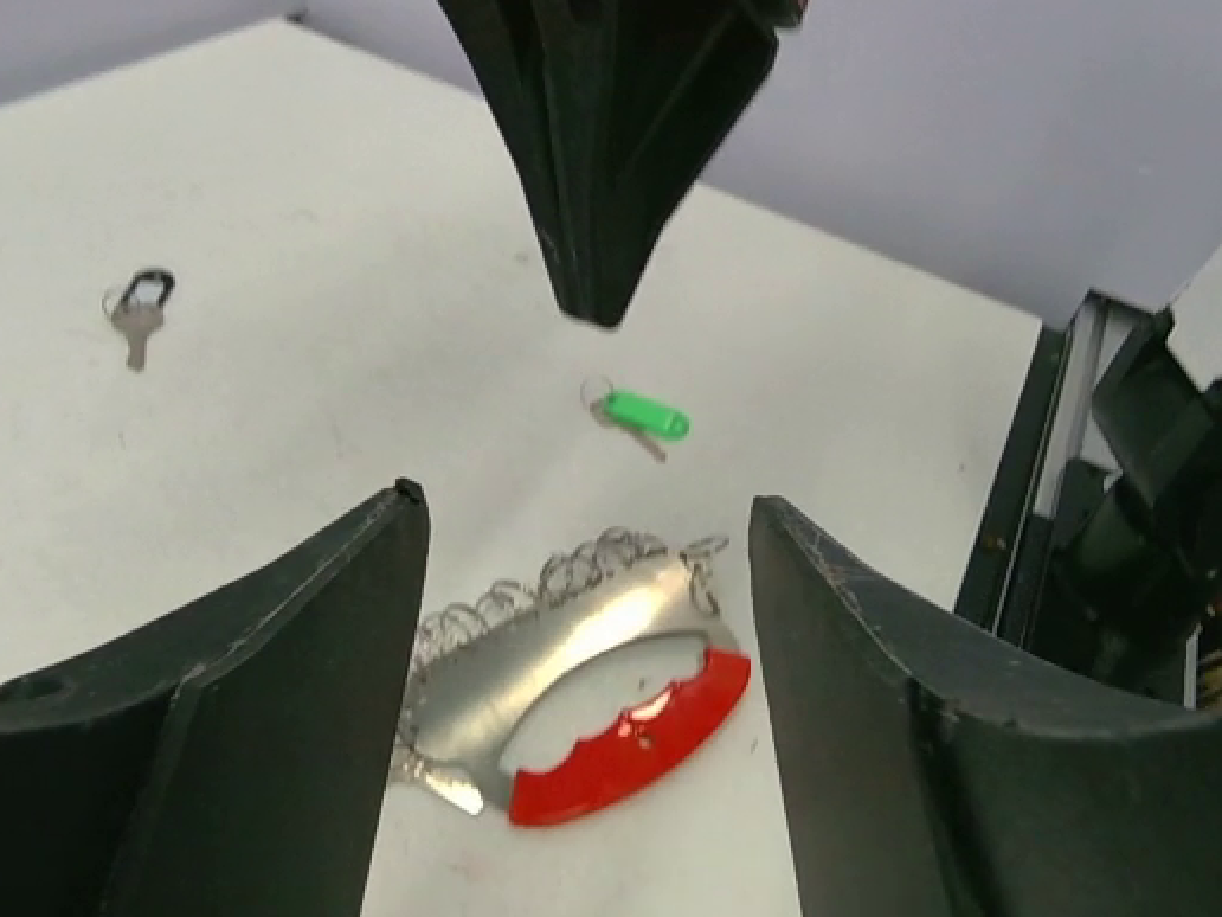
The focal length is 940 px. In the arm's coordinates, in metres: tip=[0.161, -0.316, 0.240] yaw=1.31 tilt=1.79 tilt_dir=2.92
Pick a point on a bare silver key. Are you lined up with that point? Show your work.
Bare silver key: pixel (136, 321)
Spot straight below the gripper: below the picture
Offset right in the picture ≈ -0.226 m
Offset up in the picture ≈ 0.309 m
Picture right, in the arm's axes = (cos(yaw), sin(yaw)) = (cos(1.31), sin(1.31)) = (0.258, 0.966)
Picture up, in the arm's axes = (-sin(yaw), cos(yaw)) = (-0.966, 0.258)
Move = offset right × picture right + offset up × picture up = -0.226 × (0.258, 0.966) + 0.309 × (-0.966, 0.258) = (-0.357, -0.139) m
Target = tip + move = (0.161, -0.316) + (-0.357, -0.139) = (-0.196, -0.455) m
Length of the move = √((-0.357)² + (-0.139)²) = 0.383 m
Lined up (within 0.02 m)? 0.383 ≥ 0.02, so no
